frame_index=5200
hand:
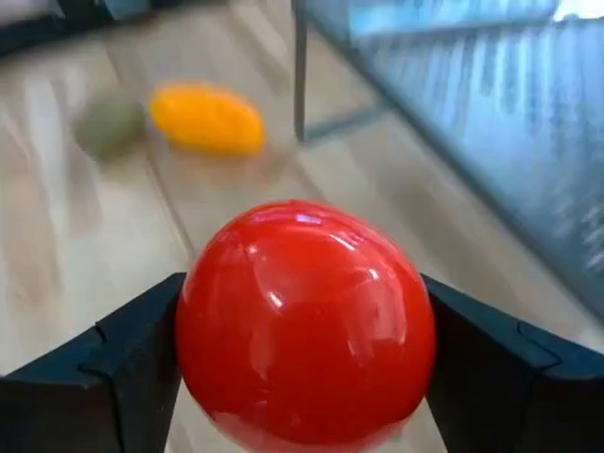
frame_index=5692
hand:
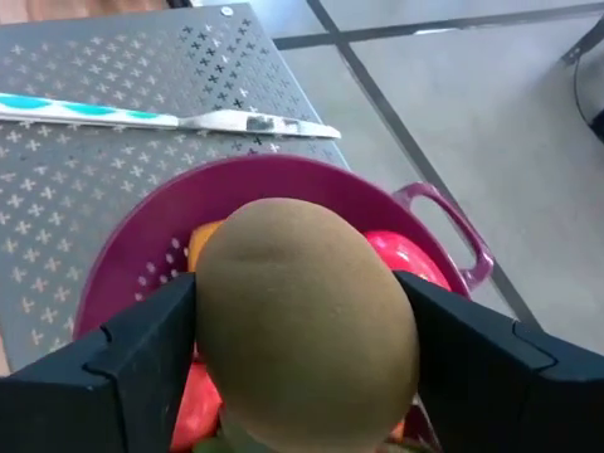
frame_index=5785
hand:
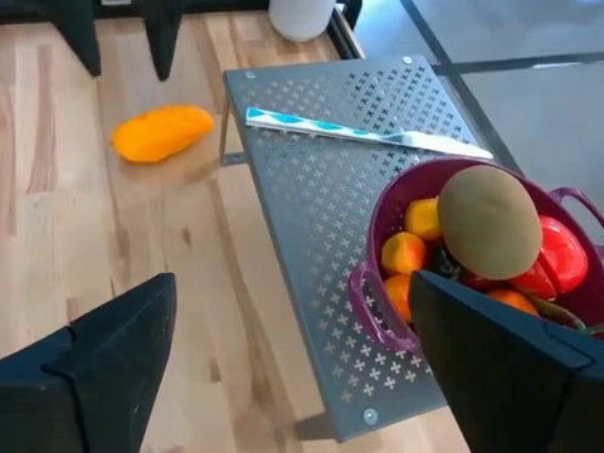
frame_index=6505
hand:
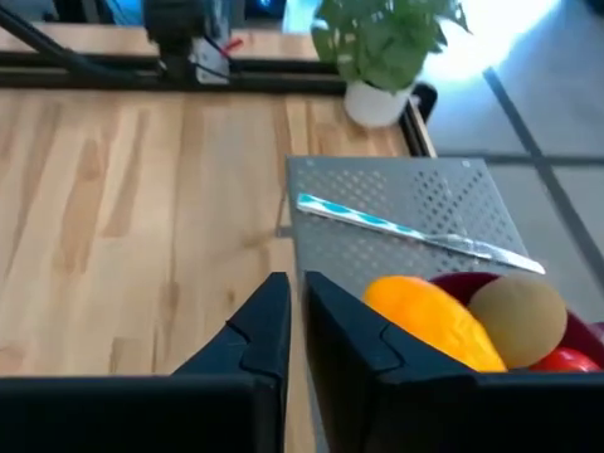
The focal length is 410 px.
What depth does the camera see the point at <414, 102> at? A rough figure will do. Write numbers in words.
seventy centimetres

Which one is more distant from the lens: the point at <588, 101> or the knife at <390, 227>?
the point at <588, 101>

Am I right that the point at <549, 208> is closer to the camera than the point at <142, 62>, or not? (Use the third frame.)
yep

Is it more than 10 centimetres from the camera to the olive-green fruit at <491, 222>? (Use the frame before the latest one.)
yep

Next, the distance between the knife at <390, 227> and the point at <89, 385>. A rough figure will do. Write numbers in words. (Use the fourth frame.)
thirty-seven centimetres

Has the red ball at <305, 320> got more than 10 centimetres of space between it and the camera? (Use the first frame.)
nope

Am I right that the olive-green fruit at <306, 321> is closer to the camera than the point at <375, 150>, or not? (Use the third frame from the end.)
yep

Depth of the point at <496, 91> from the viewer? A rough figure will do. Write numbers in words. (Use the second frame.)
two hundred thirteen centimetres

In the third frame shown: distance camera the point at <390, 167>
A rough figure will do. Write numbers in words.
thirty-six centimetres

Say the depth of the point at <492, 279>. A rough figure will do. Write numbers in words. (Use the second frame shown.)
one hundred fifty-nine centimetres

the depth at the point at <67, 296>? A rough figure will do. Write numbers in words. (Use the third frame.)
thirty-eight centimetres

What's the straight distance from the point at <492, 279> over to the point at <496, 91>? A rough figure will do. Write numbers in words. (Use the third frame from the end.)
one hundred six centimetres

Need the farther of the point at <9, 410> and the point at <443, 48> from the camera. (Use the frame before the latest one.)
the point at <443, 48>

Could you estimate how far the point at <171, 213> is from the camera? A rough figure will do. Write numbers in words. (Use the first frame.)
thirty-four centimetres

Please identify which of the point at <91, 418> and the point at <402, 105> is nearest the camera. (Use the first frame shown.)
the point at <91, 418>

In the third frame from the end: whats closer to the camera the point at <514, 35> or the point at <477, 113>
the point at <477, 113>

